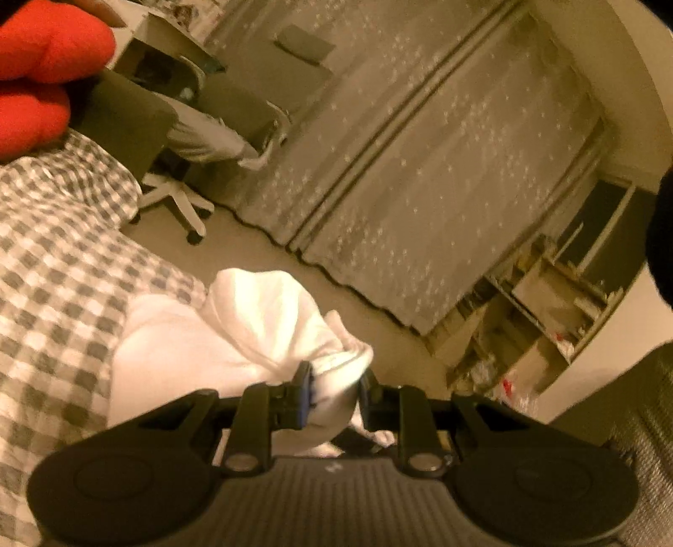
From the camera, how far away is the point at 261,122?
1.158m

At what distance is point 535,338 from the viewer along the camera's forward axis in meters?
1.607

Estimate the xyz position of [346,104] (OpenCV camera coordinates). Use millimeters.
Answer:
(79, -1040, 1465)

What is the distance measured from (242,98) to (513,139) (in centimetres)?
163.5

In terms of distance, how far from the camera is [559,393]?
54.55 inches

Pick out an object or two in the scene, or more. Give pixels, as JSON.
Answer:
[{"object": "grey-and-white checked bedcover", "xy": [51, 269]}, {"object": "white cotton garment", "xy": [236, 337]}]

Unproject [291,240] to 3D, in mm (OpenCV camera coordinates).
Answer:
(-234, -333, 1800)

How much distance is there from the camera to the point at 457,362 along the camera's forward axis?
6.951 ft

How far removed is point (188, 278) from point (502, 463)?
377mm

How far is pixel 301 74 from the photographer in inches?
46.05

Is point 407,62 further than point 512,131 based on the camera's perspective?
No

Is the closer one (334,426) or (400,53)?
(334,426)

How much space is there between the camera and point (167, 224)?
116.6 centimetres

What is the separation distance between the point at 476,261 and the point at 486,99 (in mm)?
1094

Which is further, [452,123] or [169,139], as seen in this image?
[452,123]

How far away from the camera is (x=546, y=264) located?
1.962 meters

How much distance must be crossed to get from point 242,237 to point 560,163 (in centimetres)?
220.7

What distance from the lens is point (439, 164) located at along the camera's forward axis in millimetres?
1660
